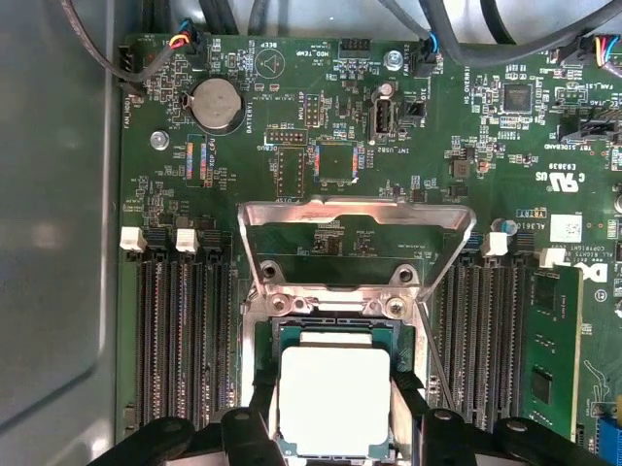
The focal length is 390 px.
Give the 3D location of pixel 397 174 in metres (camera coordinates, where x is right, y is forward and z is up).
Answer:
(0.036, 0.159, 0.026)

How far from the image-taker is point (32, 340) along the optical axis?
4.53 inches

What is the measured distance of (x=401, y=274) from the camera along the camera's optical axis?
0.160m

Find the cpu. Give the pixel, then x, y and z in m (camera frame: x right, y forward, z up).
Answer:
[332,397], at (0.008, 0.145, -0.060)

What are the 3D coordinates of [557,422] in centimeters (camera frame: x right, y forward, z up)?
(8.7, 13.4, -6.5)

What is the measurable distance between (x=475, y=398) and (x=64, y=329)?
0.159 metres

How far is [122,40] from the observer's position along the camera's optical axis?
157 mm

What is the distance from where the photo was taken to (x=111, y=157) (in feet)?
0.507

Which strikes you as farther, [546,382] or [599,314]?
[599,314]

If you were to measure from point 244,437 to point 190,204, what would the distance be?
0.316ft

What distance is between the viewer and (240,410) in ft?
0.368

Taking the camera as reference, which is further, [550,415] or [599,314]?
[599,314]

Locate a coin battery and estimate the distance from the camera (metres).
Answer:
(216, 105), 0.152 metres

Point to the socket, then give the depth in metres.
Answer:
(330,306), 0.156 metres

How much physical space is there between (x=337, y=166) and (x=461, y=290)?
0.072 metres

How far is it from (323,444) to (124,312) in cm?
9.5

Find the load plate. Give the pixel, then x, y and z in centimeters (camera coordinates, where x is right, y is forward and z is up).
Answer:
(356,216), at (1.9, 16.0, 0.9)

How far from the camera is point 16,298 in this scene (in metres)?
0.108

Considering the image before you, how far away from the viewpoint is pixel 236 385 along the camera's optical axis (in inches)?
6.29

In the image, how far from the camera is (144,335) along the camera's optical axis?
15.8cm
